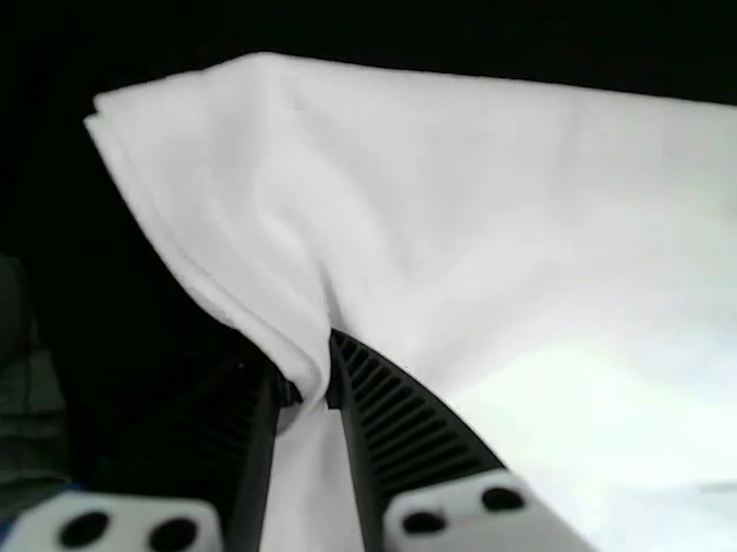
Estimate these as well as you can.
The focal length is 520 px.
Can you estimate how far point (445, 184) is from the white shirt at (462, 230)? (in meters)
0.014 m
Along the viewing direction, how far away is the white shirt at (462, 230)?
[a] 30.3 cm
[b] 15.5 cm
b
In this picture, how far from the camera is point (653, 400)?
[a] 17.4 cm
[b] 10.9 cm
a
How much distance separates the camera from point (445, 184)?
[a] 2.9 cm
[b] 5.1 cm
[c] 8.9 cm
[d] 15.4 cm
d
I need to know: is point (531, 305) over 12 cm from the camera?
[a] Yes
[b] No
a
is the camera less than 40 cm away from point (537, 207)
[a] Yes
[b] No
a
